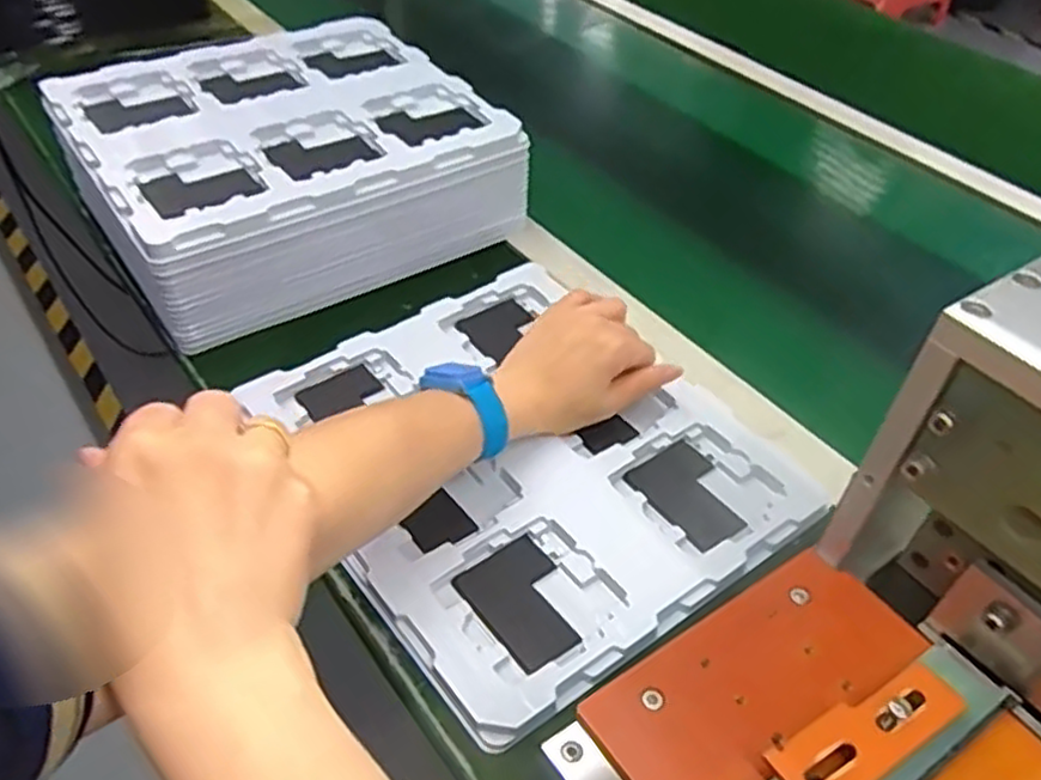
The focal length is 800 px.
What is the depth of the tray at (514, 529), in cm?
54.5
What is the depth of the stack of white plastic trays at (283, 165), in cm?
70.3
